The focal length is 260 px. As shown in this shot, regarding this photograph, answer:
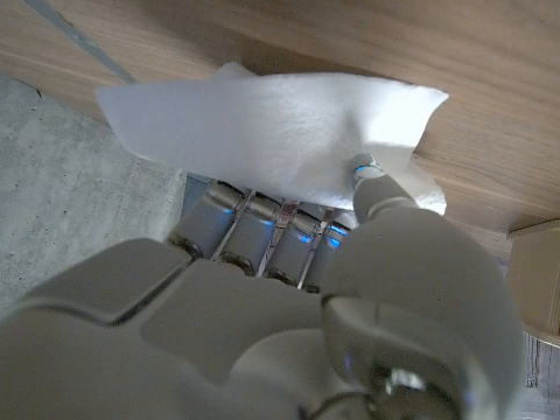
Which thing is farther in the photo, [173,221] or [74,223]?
[173,221]

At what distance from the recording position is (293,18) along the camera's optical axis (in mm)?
104

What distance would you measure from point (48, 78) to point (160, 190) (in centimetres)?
42.9

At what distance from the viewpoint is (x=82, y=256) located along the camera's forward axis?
1.759 feet

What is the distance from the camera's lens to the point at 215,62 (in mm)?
159

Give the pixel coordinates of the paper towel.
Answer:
[275,123]

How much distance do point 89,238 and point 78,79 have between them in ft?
1.15

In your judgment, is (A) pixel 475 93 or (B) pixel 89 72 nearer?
(A) pixel 475 93

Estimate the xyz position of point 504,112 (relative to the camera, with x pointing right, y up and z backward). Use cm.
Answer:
(10.5, 4.2, -11.0)

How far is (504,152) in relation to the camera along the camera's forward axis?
14.2 centimetres

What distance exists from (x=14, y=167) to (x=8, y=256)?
11.8 centimetres

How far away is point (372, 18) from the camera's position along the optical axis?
90 mm

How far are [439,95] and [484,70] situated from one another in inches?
0.84

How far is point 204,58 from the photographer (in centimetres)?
15.9

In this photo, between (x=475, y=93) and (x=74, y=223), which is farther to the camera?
(x=74, y=223)

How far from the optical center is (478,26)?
0.08 metres

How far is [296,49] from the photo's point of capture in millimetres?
120

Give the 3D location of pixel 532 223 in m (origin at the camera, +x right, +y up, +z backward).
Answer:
(0.284, -0.014, -0.257)
